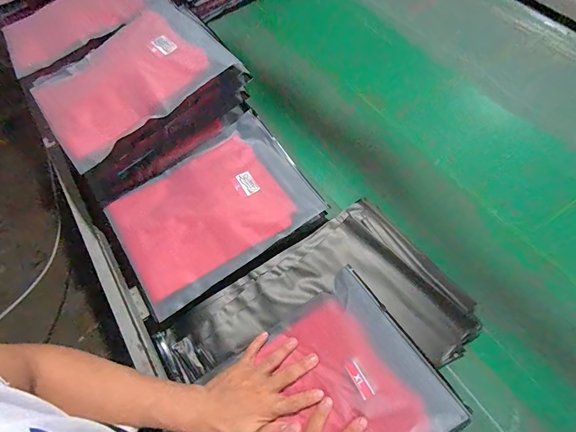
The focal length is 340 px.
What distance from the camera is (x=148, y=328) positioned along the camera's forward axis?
533mm

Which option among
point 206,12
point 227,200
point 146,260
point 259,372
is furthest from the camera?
point 206,12

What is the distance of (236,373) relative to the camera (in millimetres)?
478

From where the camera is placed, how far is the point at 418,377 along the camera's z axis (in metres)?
0.474

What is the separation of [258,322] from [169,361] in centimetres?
14.6

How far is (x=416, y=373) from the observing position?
47.5cm

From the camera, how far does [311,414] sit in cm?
45.9

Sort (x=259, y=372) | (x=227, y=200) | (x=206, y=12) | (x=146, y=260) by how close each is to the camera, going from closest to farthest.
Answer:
(x=259, y=372)
(x=146, y=260)
(x=227, y=200)
(x=206, y=12)

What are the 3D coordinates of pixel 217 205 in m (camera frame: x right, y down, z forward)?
(-0.127, -0.018, 0.592)

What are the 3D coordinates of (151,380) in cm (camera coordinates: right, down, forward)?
(-17.5, 21.0, 42.3)

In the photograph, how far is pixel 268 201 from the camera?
0.606 meters

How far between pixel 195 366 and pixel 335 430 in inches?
8.61

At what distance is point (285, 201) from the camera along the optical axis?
611 mm

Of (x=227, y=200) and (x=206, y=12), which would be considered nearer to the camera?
(x=227, y=200)

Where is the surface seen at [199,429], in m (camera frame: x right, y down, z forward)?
(-0.113, 0.269, 0.420)

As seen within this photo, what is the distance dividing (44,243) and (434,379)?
561 millimetres

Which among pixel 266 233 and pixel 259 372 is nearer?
pixel 259 372

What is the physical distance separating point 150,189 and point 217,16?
0.719m

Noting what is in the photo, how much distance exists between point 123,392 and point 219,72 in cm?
51.1

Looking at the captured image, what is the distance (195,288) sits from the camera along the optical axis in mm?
544

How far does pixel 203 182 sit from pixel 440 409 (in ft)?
1.661

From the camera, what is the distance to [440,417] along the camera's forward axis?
0.461 metres
